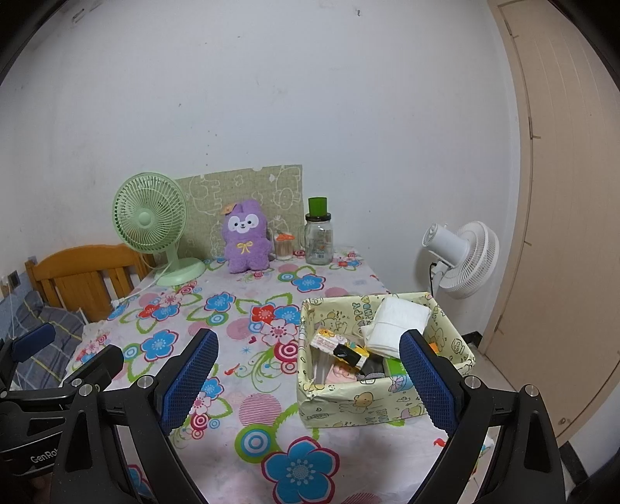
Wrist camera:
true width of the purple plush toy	12.7 cm
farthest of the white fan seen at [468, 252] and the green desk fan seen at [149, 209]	The white fan
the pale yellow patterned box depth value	20.6 cm
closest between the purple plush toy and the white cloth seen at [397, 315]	The white cloth
